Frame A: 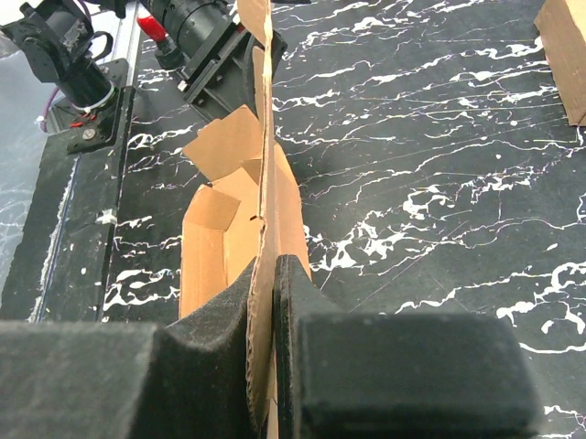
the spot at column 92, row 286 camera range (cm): 37.3
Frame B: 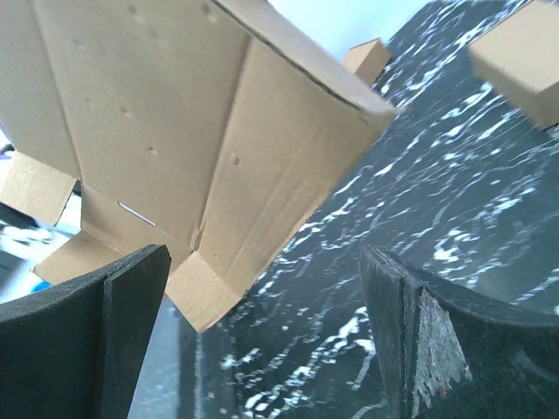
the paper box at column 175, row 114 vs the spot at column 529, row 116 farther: spot at column 529, row 116
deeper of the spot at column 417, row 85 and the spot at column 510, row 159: spot at column 417, row 85
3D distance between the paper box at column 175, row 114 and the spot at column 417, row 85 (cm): 57.8
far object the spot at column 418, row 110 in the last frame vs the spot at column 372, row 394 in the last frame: spot at column 418, row 110 in the last frame
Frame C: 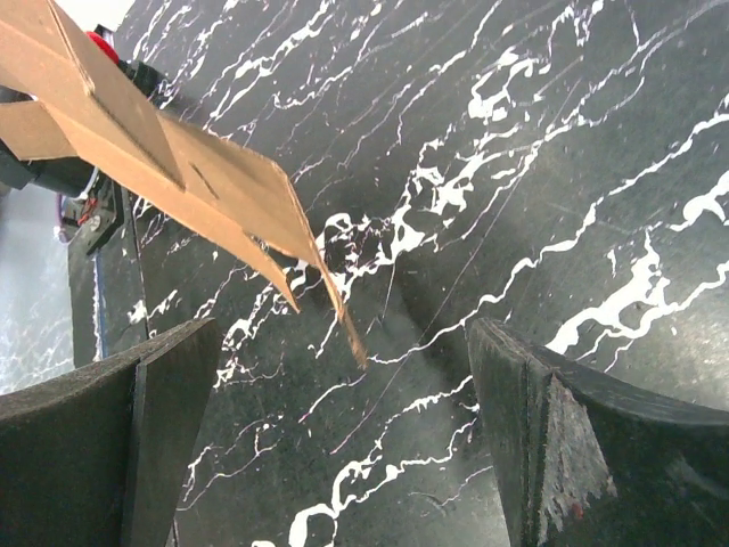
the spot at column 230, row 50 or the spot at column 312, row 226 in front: spot at column 312, row 226
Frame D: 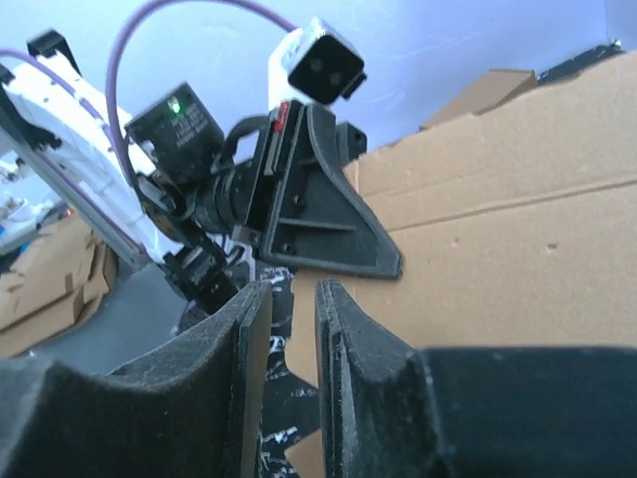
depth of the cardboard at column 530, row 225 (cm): 16.6
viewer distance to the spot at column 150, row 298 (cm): 80.6
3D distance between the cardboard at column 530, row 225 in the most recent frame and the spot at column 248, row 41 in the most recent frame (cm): 69.1
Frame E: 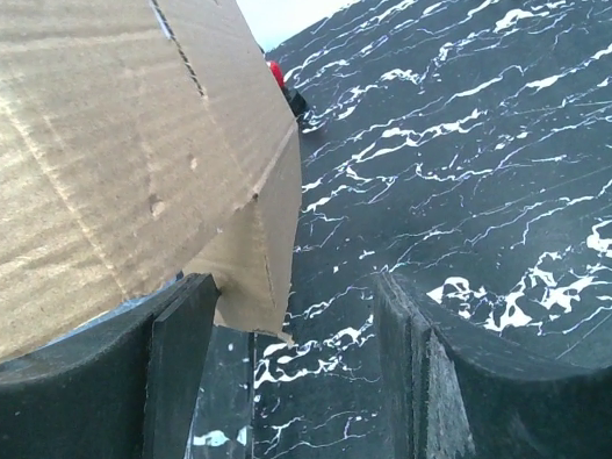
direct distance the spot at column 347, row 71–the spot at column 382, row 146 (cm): 18.0
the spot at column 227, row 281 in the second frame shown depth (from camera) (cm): 21.8
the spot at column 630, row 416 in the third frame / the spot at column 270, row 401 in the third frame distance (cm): 24.5
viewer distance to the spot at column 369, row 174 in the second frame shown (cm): 54.8
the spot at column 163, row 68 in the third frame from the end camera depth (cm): 50.9
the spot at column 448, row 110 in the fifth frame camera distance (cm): 49.2
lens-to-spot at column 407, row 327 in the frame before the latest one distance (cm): 19.7
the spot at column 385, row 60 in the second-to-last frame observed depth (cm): 77.4
